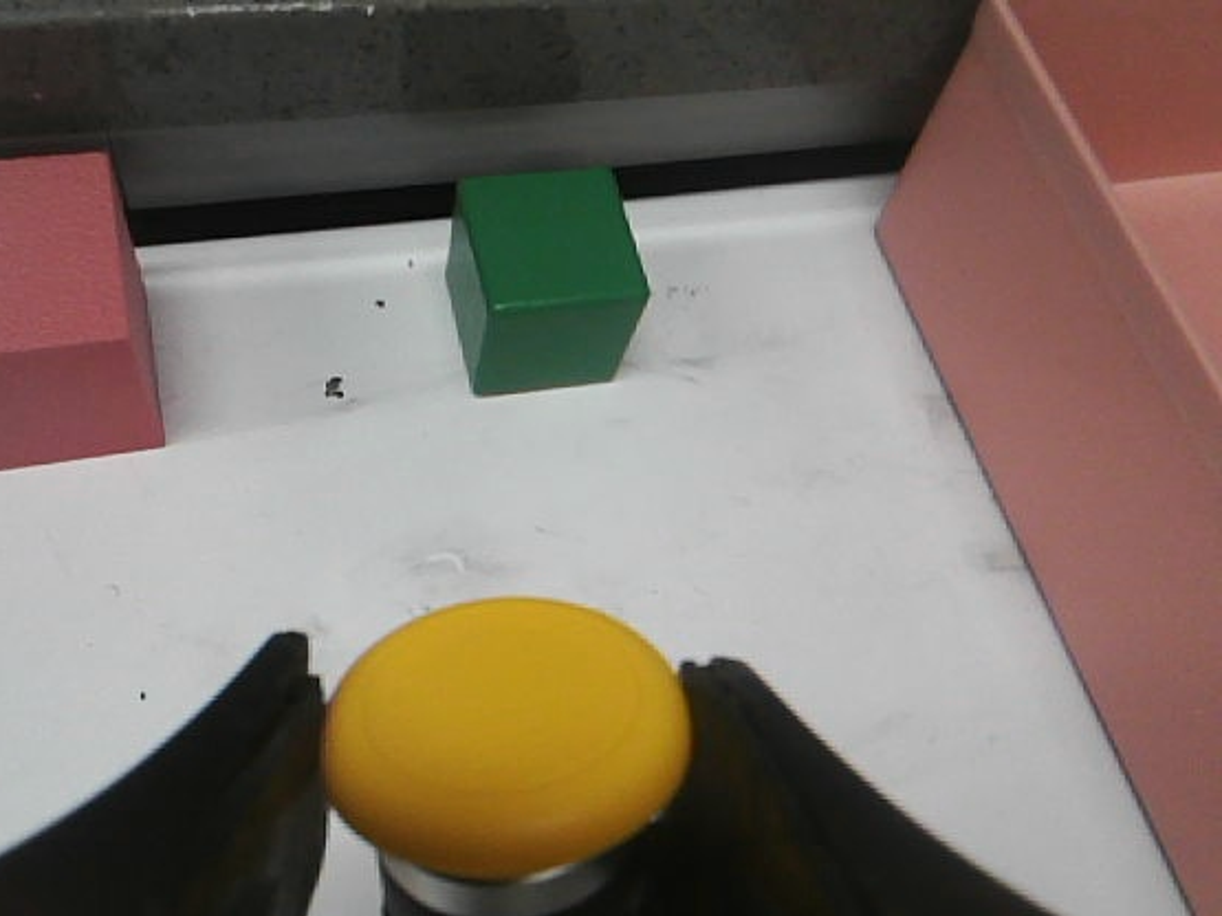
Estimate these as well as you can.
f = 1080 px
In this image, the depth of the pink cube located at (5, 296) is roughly 27.1cm.
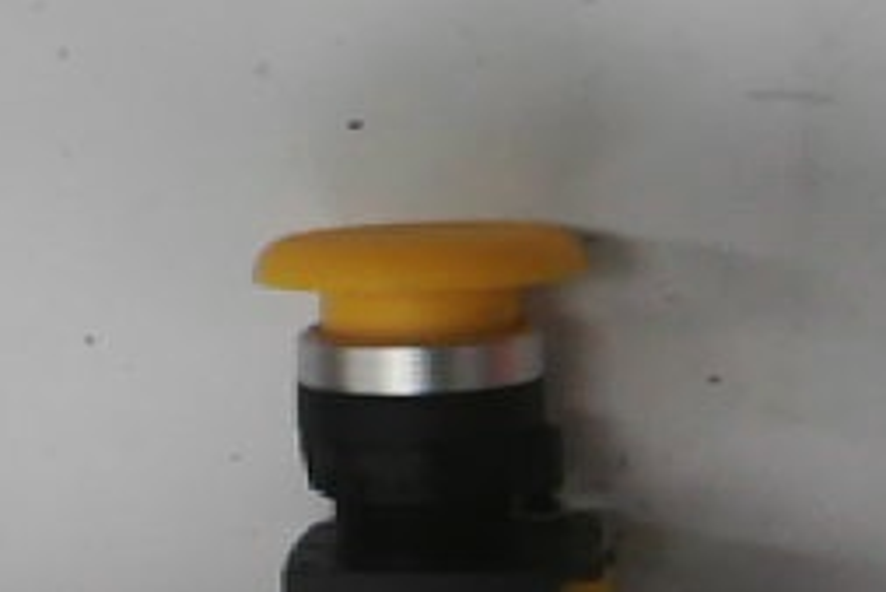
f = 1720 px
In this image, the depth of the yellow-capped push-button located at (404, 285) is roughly 18.9cm.
